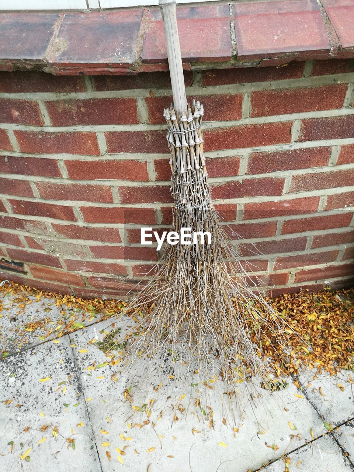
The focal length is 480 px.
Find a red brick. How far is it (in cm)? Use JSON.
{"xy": [252, 74], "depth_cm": 100.9}
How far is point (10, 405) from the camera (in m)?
1.21
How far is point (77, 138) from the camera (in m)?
1.11
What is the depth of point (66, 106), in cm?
107.3
